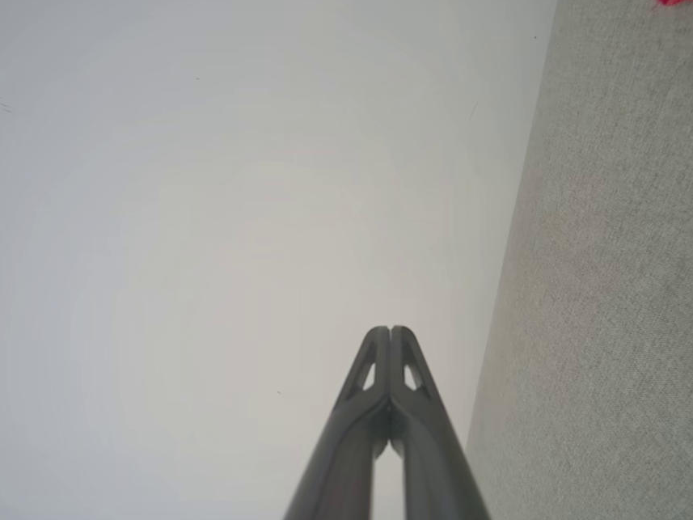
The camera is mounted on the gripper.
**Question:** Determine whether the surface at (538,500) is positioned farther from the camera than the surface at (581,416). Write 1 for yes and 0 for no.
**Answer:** 1

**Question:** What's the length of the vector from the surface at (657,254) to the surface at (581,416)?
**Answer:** roughly 9.7 centimetres

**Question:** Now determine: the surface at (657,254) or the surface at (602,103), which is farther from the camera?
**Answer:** The more distant is the surface at (602,103).

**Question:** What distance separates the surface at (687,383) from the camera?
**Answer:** 13.4 centimetres.

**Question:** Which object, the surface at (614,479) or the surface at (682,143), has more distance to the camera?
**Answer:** The surface at (614,479) is more distant.

